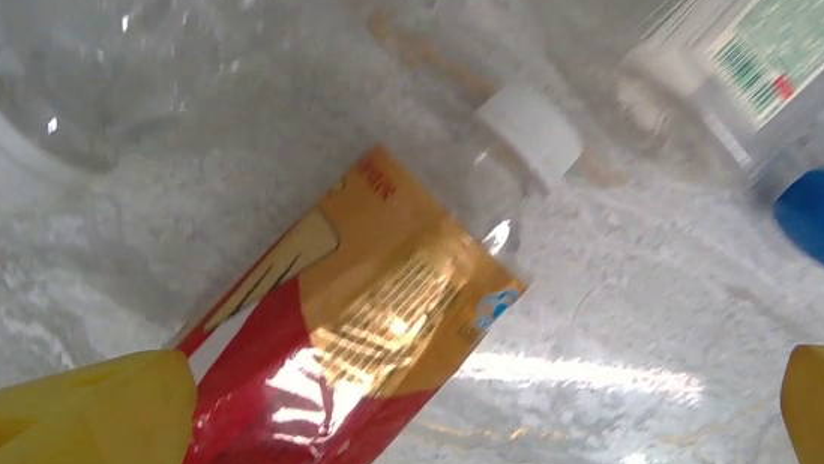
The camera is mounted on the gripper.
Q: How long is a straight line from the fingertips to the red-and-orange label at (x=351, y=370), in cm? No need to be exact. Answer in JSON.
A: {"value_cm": 6}
